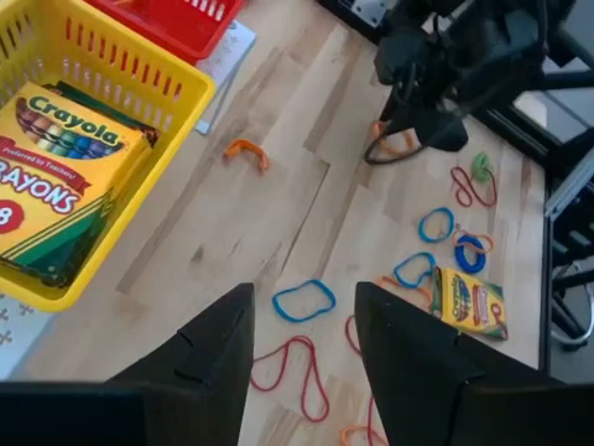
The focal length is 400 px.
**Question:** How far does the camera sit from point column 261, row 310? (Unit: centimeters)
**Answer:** Looks like 39.5 centimeters.

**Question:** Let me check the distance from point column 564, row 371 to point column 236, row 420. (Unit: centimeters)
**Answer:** About 214.8 centimeters apart.

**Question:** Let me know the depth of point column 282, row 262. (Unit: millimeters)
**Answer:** The camera is 427 millimeters from point column 282, row 262.

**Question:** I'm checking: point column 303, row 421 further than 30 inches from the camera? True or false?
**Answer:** false

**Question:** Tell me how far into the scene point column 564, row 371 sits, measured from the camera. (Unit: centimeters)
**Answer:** Estimated at 178.2 centimeters.

